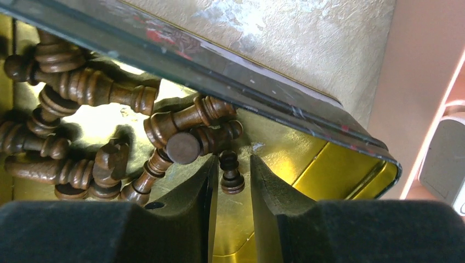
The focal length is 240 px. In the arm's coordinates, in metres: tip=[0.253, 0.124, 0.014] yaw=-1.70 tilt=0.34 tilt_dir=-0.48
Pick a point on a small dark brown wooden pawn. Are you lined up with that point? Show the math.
Small dark brown wooden pawn: pixel (231, 176)
Spot straight below the gripper: (234, 159)
Offset right in the picture ≈ -0.003 m
Offset up in the picture ≈ -0.006 m
Picture right, in the arm's axes = (cos(yaw), sin(yaw)) = (cos(-1.70), sin(-1.70)) = (-0.129, -0.992)
Picture up, in the arm's axes = (-sin(yaw), cos(yaw)) = (0.992, -0.129)
Move = offset right * picture right + offset up * picture up = -0.003 * (-0.129, -0.992) + (-0.006) * (0.992, -0.129) = (-0.006, 0.004) m
Target = tip + move = (0.253, 0.124) + (-0.006, 0.004) = (0.247, 0.128) m
Distance to move = sqrt((-0.006)^2 + 0.004^2) = 0.007 m
Lined up (within 0.02 m)? 0.007 < 0.02, so yes
